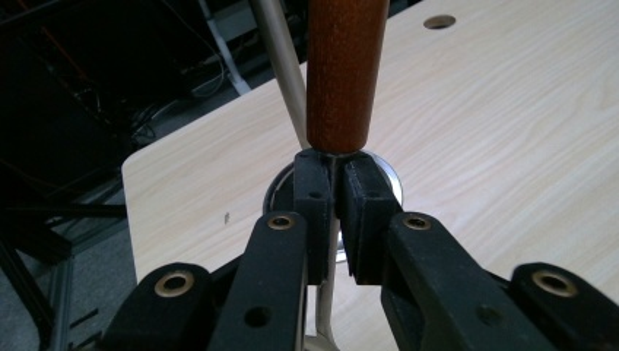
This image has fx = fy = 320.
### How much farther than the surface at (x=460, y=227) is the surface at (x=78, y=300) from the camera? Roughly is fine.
801 millimeters

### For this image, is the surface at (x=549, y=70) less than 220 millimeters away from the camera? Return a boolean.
false

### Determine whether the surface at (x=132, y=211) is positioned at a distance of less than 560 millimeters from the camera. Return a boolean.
true

